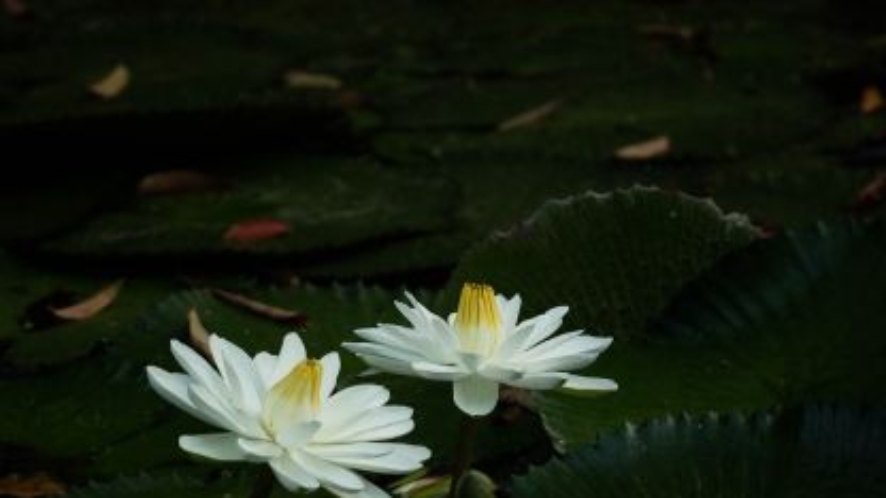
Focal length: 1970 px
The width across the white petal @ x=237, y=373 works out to 0.6 inches.
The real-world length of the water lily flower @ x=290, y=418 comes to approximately 5.5 inches.
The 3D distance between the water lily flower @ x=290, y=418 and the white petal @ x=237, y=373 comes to 1.6 inches.
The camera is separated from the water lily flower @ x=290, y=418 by 37.0 inches.
